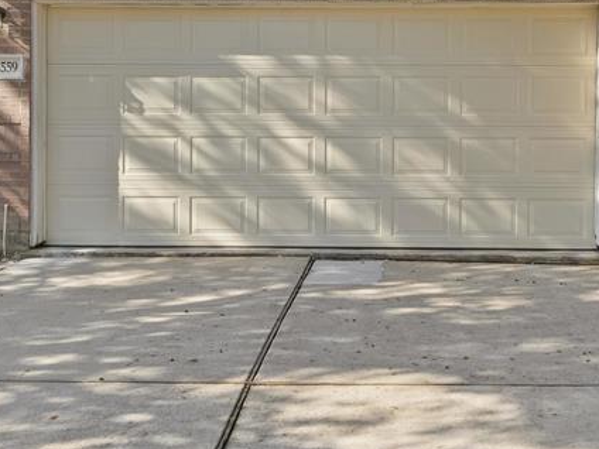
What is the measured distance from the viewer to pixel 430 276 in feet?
26.3

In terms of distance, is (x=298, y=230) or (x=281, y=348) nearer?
(x=281, y=348)

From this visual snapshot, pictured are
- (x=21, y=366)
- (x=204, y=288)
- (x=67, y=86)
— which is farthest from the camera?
(x=67, y=86)

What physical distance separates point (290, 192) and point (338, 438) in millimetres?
4776

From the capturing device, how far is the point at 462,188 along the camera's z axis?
343 inches

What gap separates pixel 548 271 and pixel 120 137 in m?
4.29

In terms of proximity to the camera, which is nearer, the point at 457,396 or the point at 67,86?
the point at 457,396

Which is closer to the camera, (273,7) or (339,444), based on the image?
(339,444)

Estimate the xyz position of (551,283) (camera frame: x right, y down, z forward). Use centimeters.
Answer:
(217, 51, 772)

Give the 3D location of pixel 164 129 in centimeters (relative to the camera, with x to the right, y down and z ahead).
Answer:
(-129, -93, 896)

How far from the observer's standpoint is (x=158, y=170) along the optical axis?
356 inches

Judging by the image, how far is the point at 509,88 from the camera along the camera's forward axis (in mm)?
8568

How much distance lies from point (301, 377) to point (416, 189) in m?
3.85

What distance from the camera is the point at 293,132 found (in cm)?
883

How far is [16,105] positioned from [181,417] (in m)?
5.15

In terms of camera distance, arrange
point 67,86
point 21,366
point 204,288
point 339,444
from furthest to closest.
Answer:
point 67,86, point 204,288, point 21,366, point 339,444

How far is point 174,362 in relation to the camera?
18.6 ft

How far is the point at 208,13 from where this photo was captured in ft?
29.0

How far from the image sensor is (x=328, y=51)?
873 cm

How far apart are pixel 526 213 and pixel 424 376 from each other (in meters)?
3.86

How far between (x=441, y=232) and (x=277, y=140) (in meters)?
1.82

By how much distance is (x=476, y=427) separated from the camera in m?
4.45

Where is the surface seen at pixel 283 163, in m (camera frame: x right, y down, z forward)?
(-0.15, -0.60, 8.89)
